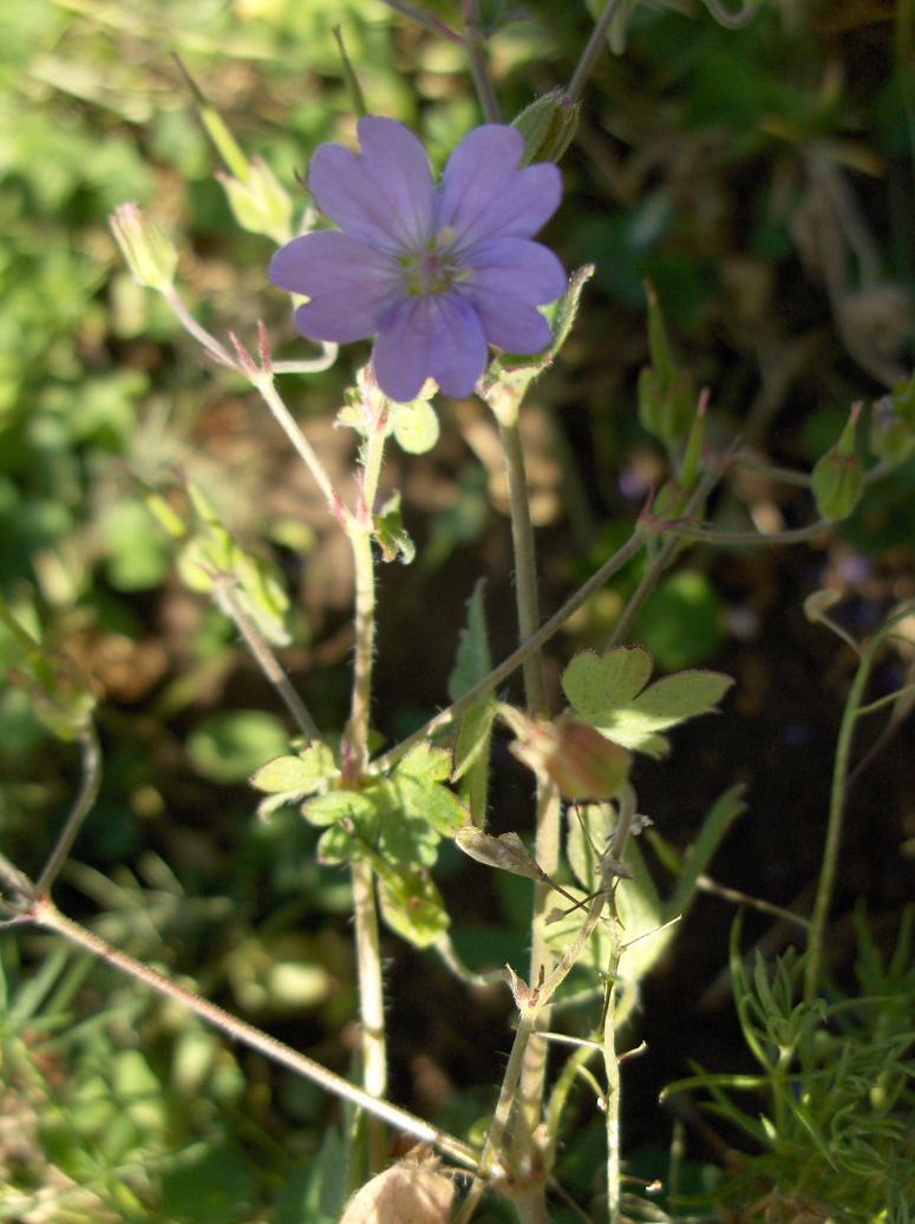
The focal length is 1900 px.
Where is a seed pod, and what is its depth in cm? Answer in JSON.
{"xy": [840, 473], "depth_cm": 19.2}
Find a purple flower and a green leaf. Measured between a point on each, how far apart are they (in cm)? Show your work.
Purple flower: at (426, 256), depth: about 17.2 cm
Green leaf: at (632, 705), depth: about 16.8 cm
Gap across the image: about 4.4 cm
Depth gap = 17.2 - 16.8 = 0.4 cm
Total distance = sqrt(gap across the image^2 + depth gap^2) = sqrt(4.4^2 + 0.4^2) = 4.4 cm
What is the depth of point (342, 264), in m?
0.17
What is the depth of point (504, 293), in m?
0.16
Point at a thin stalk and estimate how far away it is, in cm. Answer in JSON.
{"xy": [547, 791], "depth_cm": 17.1}
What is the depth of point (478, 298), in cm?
16.6
